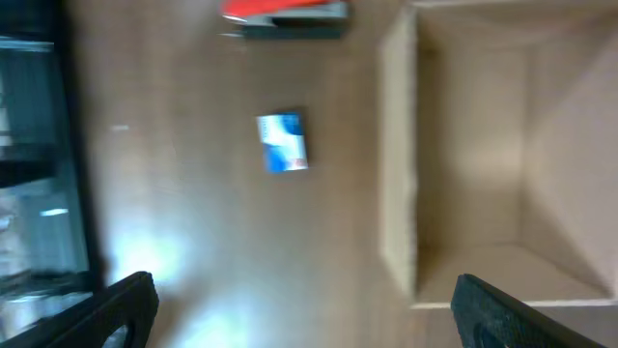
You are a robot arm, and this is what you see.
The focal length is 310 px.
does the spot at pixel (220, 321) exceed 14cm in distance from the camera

Yes.

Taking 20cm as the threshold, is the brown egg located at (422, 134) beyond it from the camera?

I don't see the brown egg anywhere in the frame.

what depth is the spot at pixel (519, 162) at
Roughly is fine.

About 29cm.

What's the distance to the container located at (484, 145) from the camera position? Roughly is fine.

About 29cm.

